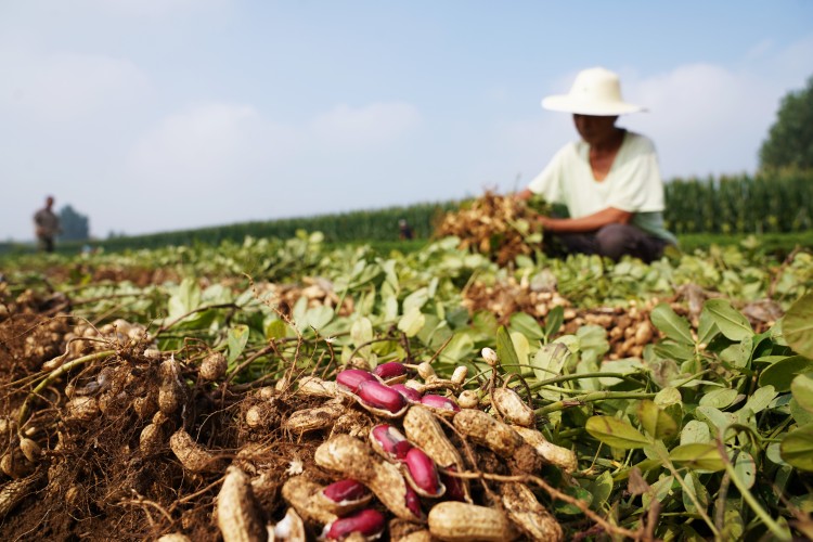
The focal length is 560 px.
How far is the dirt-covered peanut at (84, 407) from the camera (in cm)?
33.4
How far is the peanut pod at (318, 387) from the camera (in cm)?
31.1
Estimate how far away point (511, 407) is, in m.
0.27
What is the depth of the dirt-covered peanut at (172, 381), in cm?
31.7
